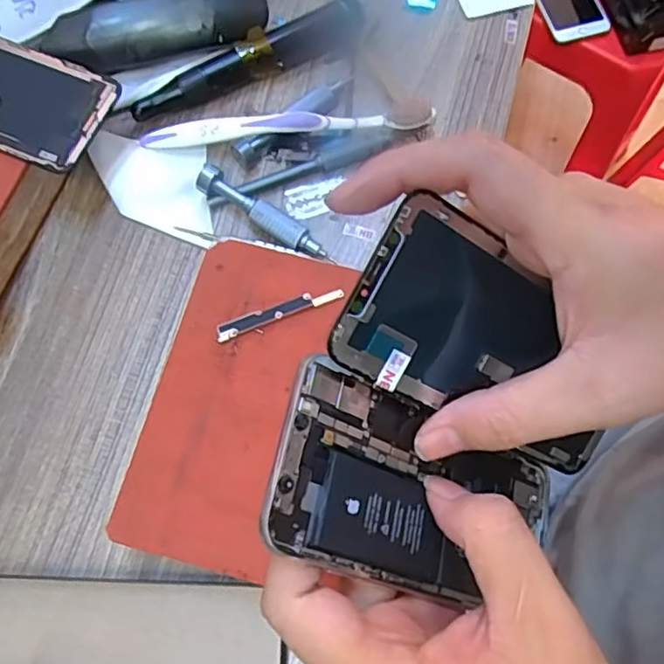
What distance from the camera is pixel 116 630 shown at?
310mm

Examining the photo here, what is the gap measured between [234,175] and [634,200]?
0.255 meters

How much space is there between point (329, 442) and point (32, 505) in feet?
0.663

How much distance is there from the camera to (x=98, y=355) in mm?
355

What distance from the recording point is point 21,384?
0.349m

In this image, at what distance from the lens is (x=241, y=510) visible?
29.0 centimetres

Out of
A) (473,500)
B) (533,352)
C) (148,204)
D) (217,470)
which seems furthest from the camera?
(148,204)

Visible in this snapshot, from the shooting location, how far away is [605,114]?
0.842 m

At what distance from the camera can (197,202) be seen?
1.248 ft

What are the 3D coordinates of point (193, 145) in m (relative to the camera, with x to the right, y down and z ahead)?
(-0.087, -0.117, 0.387)

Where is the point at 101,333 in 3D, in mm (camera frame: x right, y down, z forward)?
(-134, 1, 359)

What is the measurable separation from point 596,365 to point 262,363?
0.533 feet

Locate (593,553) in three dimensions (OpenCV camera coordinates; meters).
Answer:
(0.154, 0.130, 0.361)

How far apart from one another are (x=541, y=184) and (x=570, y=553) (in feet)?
0.893

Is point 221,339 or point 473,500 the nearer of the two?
point 473,500

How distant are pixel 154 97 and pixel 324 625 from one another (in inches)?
12.85

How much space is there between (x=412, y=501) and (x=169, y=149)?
27.2 cm

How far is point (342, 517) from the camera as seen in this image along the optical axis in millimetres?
213

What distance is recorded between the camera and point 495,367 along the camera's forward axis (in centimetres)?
24.2

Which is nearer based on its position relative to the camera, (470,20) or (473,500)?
(473,500)

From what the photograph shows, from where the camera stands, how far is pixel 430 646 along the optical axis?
0.195 m

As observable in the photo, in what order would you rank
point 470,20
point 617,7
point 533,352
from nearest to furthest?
point 533,352 → point 470,20 → point 617,7

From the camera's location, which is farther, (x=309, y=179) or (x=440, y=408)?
(x=309, y=179)
